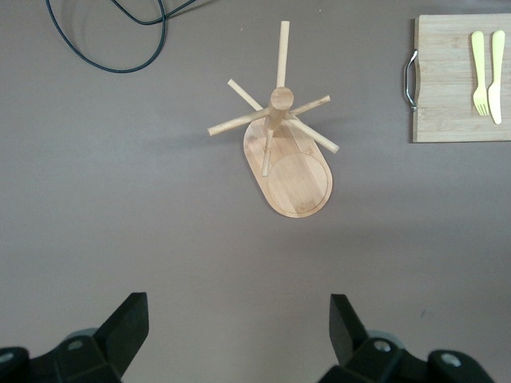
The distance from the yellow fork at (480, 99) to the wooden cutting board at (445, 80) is 3.0 in.
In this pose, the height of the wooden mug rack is 11.4 in.
